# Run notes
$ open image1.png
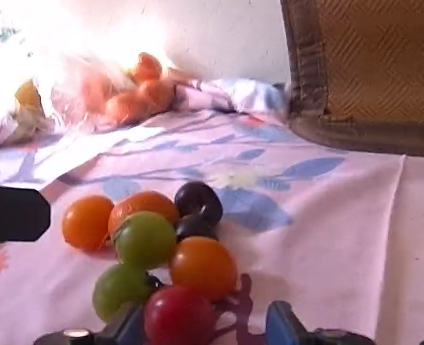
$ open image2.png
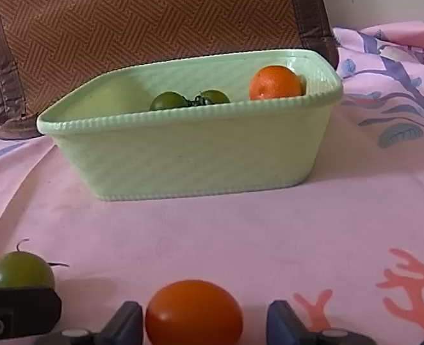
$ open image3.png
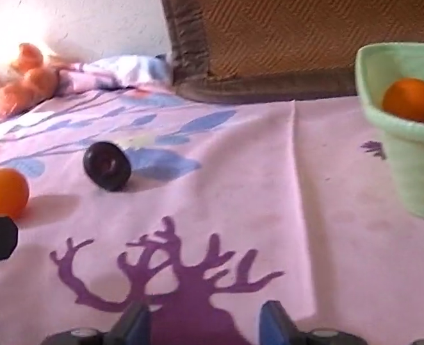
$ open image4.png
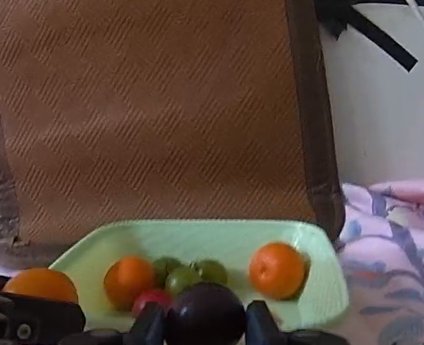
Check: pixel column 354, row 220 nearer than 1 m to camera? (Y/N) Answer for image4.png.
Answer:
Y
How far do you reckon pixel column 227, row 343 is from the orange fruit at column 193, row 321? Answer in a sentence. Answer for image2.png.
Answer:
distance from pixel column 227, row 343 to the orange fruit at column 193, row 321 is roughly 0.013 m
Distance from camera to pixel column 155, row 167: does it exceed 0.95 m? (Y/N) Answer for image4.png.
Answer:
N
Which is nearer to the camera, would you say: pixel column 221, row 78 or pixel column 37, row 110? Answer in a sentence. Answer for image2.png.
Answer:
Looking at pixel column 221, row 78 and pixel column 37, row 110, what sits nearer the lens is pixel column 221, row 78.
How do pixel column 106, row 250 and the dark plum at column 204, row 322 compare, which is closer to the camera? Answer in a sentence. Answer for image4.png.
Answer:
Between pixel column 106, row 250 and the dark plum at column 204, row 322, the lens is nearest to the dark plum at column 204, row 322.
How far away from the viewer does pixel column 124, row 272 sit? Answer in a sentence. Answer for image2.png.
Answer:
Relative to the camera, pixel column 124, row 272 sits at a depth of 0.205 m.
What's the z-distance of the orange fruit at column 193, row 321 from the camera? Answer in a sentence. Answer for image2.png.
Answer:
The distance from the camera to the orange fruit at column 193, row 321 comes out to 0.128 m.
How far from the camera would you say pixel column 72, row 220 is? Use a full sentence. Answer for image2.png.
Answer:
The distance from the camera to pixel column 72, row 220 comes out to 0.253 m.
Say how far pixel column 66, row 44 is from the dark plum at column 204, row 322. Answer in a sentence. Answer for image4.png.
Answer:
The segment joining pixel column 66, row 44 and the dark plum at column 204, row 322 has a length of 0.413 m.
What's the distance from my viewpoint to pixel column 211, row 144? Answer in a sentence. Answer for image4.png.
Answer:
Measured from the camera, pixel column 211, row 144 is 0.486 m away.
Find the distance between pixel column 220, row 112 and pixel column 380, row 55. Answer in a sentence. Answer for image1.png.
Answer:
Measured point to point, pixel column 220, row 112 and pixel column 380, row 55 are 0.169 m apart.
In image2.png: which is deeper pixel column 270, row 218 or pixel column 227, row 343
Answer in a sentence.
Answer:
Of pixel column 270, row 218 and pixel column 227, row 343, the one sitting further away is pixel column 270, row 218.
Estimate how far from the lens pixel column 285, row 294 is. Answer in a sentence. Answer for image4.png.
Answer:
The distance from the camera to pixel column 285, row 294 is 0.324 m.
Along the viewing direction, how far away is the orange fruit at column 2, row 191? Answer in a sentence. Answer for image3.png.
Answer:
The picture puts the orange fruit at column 2, row 191 at a depth of 0.241 m.
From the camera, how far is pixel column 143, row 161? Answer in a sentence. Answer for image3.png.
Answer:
The camera sees pixel column 143, row 161 at a depth of 0.299 m.
